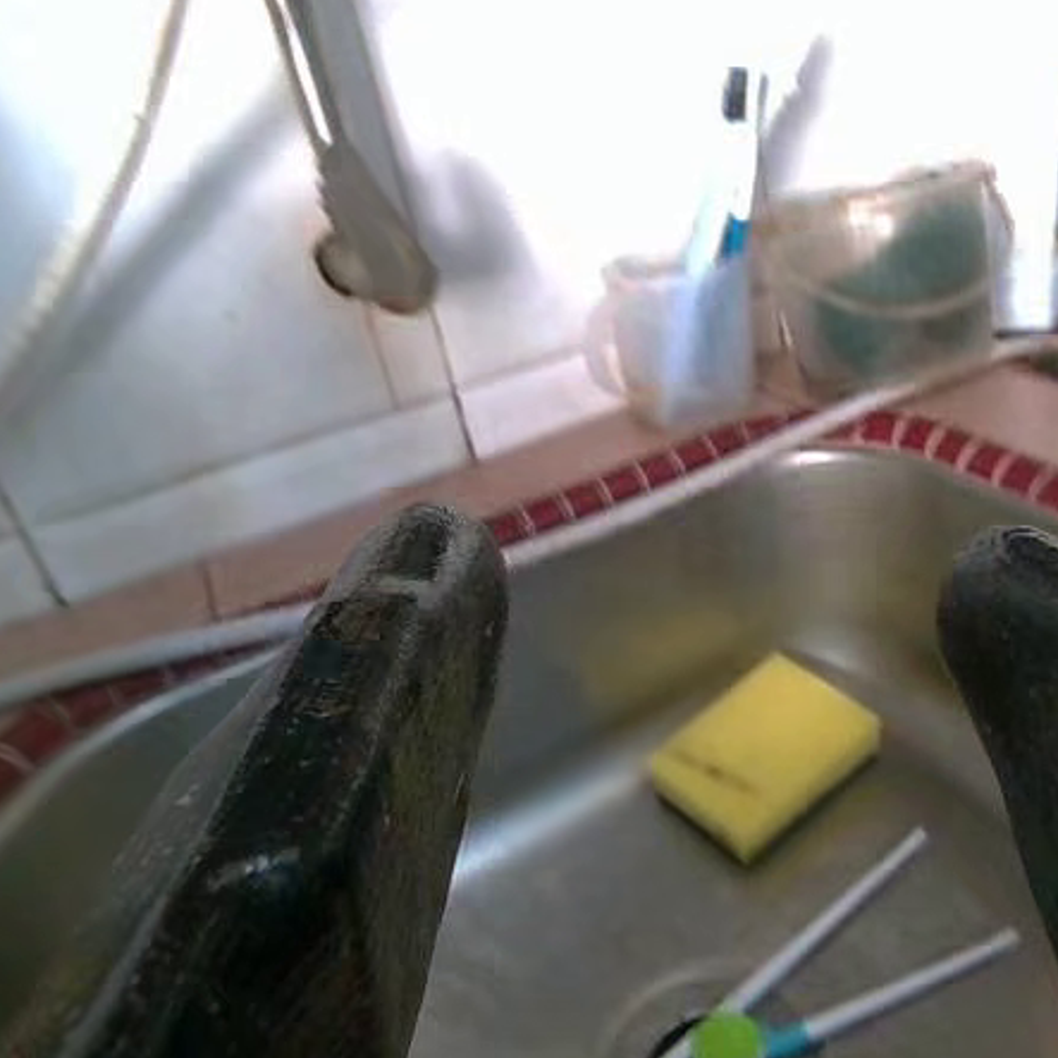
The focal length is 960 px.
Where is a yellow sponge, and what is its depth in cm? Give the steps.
Pixel: (782, 736)
Edges: (690, 817), (836, 690)
Size in pixels = sqrt((836 - 690)^2 + (817 - 690)^2) = 194 px
Real size: about 9.4 cm
Distance from the camera = focal length * real size / size in pixels = 960 * 9.4 / 194 = 46.5 cm
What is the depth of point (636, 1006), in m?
0.377
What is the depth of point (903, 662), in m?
0.463
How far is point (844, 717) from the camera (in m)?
0.456
